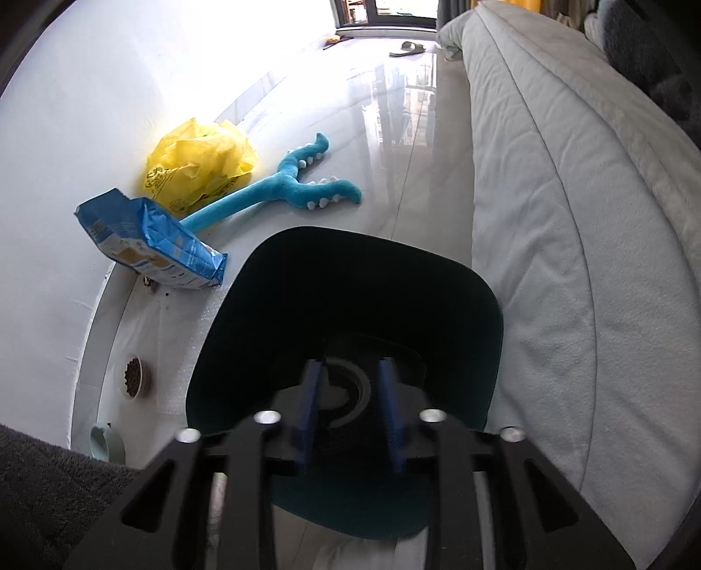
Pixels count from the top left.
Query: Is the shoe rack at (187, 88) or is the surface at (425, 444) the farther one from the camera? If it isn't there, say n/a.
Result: n/a
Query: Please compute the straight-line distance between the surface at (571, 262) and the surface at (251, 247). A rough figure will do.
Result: 60 centimetres
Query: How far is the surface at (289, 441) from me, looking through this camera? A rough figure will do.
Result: 7 centimetres
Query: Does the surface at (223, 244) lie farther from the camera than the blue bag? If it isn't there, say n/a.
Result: yes
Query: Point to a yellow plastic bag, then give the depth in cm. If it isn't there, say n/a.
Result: (202, 163), 57 centimetres
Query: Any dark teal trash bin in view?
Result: yes
